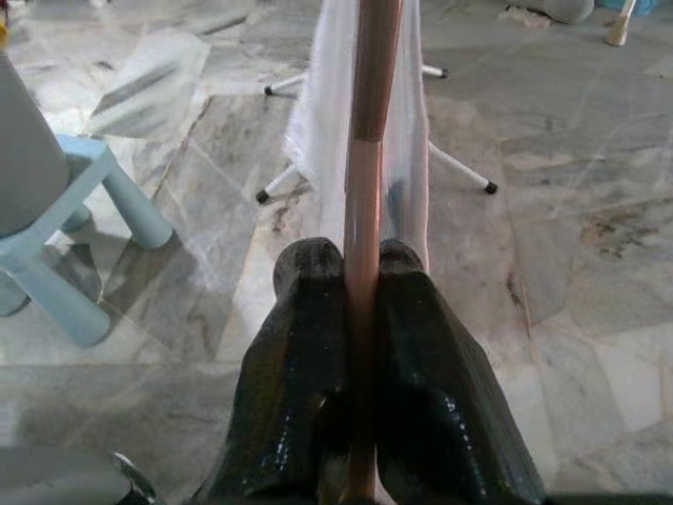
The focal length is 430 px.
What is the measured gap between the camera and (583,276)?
0.960m

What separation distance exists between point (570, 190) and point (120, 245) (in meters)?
1.162

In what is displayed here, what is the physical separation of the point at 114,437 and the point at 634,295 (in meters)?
1.101

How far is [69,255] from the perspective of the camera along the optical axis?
106.9cm

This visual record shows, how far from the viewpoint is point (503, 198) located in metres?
1.115

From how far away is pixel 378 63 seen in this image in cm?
7.2

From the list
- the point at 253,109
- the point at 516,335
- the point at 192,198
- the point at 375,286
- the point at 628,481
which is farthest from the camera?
the point at 253,109

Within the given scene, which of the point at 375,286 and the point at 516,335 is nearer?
the point at 375,286

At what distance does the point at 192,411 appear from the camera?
0.831 meters

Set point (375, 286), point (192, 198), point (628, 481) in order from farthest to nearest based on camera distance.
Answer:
1. point (192, 198)
2. point (628, 481)
3. point (375, 286)

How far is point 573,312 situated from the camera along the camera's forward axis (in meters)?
0.906

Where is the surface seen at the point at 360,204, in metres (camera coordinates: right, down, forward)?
(0.004, -0.008, 0.078)

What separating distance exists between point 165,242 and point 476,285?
29.46 inches

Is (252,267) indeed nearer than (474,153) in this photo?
Yes

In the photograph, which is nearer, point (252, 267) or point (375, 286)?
point (375, 286)

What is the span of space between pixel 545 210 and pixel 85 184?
3.410ft

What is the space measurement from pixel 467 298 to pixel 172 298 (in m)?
0.658

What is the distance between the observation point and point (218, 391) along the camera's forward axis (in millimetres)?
850

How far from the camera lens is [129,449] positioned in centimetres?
80.1

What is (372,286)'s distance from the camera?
7.4cm

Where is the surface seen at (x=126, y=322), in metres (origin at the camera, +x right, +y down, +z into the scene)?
(-0.462, 0.163, 0.949)

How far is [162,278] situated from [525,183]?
952mm

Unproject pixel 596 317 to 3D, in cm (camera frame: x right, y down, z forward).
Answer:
(54.6, 14.4, 90.0)
